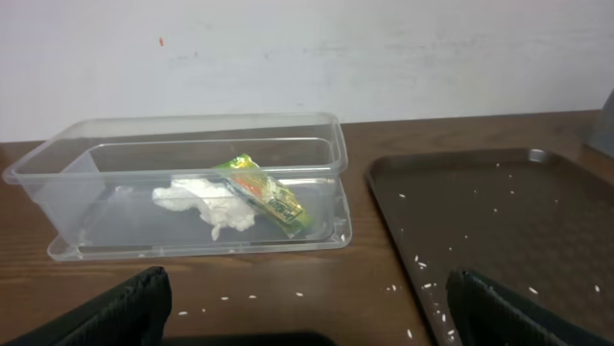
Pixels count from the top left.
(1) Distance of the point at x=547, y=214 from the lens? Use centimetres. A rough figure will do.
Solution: 36
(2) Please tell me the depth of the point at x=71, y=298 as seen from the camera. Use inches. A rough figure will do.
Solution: 11
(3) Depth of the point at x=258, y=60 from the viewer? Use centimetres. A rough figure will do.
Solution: 55
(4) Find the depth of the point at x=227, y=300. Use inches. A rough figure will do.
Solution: 11
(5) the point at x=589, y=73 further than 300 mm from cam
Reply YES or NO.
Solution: YES
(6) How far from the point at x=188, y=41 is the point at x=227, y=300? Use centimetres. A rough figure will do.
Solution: 44
